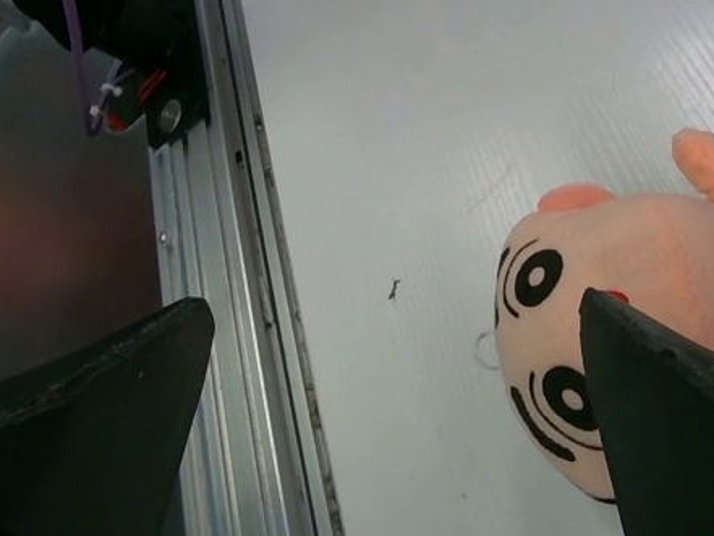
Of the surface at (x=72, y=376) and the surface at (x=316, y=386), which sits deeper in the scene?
The surface at (x=316, y=386)
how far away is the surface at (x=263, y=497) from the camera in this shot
396 mm
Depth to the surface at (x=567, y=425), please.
208 mm
